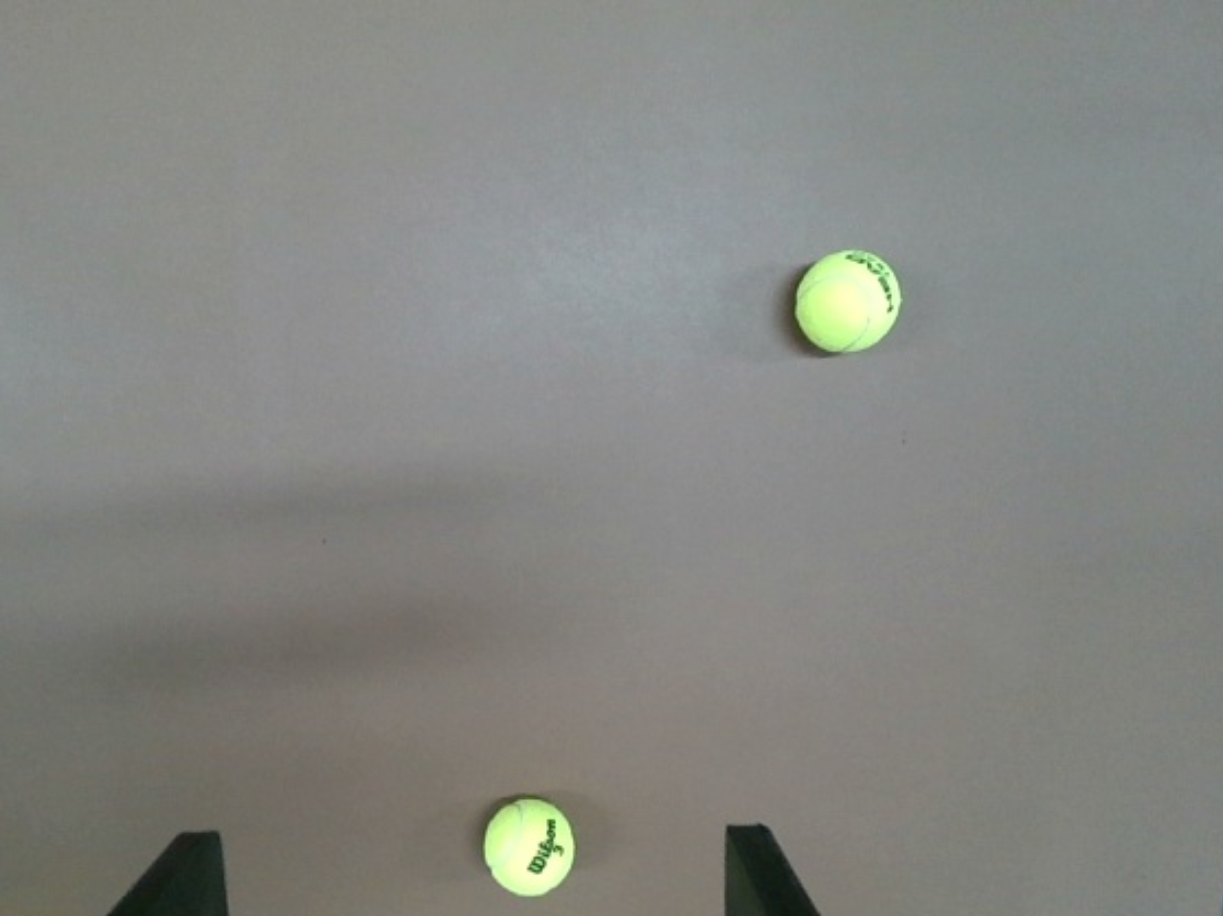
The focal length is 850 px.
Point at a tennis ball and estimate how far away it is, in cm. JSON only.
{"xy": [528, 846], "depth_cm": 61.9}
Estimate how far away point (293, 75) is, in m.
0.56
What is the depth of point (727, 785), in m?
0.68
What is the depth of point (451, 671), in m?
0.65
